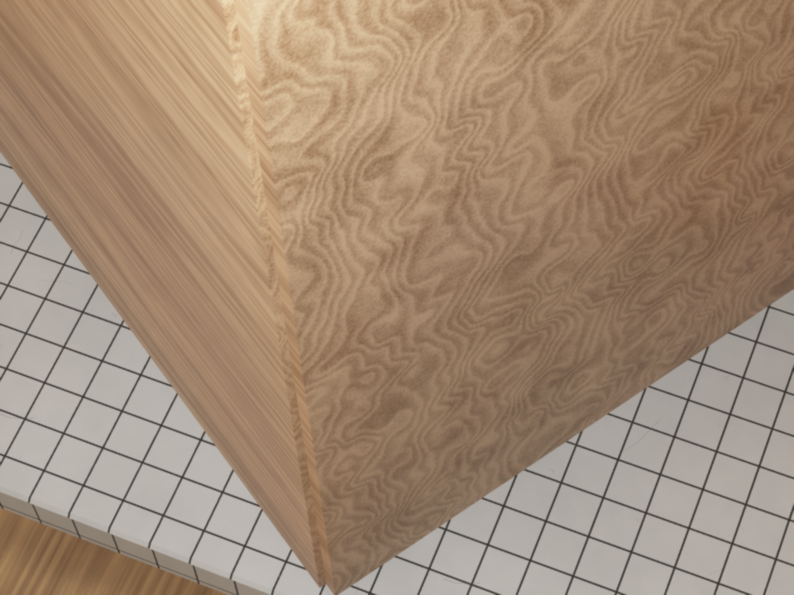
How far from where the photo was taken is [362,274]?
0.689 metres

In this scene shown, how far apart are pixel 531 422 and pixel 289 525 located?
11.6cm

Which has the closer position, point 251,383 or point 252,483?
point 251,383

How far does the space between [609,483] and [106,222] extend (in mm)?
261

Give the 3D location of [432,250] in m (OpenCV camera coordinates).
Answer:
(0.012, -0.016, 0.708)

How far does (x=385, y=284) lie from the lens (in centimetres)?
70.5

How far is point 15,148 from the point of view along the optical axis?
0.985 m

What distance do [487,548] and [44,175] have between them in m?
0.271

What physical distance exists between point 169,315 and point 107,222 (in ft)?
0.161

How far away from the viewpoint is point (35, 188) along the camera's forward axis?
0.997 m

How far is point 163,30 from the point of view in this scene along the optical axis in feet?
1.993

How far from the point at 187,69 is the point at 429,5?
0.253ft

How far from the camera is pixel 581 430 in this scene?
94.9 cm

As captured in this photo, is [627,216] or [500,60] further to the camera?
[627,216]

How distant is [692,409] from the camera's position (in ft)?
3.133

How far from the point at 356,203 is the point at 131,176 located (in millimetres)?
154

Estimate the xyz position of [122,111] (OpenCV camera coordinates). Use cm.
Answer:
(-9.8, -6.6, 72.2)

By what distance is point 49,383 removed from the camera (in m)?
0.970

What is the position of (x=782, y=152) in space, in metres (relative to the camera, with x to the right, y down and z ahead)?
(0.160, -0.060, 0.841)

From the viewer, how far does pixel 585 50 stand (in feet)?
2.185

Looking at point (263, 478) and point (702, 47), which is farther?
point (263, 478)

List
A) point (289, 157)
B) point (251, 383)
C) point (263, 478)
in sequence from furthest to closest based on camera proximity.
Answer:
point (263, 478) > point (251, 383) > point (289, 157)

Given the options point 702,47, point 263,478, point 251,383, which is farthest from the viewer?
point 263,478
